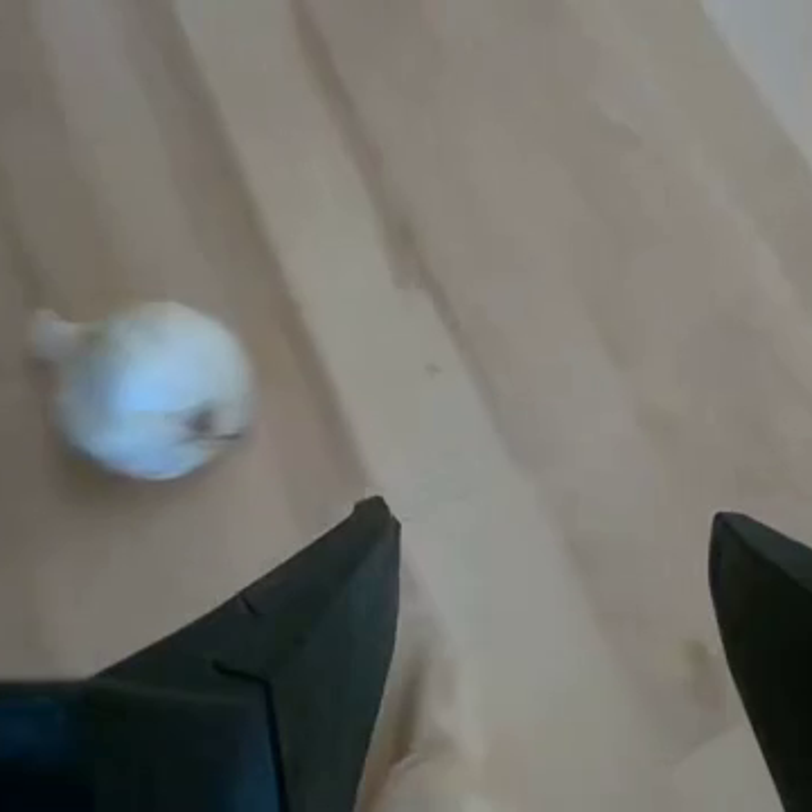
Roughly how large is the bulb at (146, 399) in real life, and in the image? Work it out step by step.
Actual size ≈ 4.4 cm
Edge pixels: (138, 306), (153, 479)
Size in pixels = √((153 − 138)² + (479 − 306)²) = 174 px
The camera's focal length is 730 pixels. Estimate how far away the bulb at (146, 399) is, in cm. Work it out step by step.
Depth = focal length × actual size ÷ size in pixels = 730 × 4.4 ÷ 174 = 18.5 cm
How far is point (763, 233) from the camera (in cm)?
30.2
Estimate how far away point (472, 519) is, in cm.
22.5
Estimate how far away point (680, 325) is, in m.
0.273
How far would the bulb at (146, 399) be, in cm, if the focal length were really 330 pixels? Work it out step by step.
Depth = focal length × actual size ÷ size in pixels = 330 × 4.4 ÷ 174 = 8.3 cm
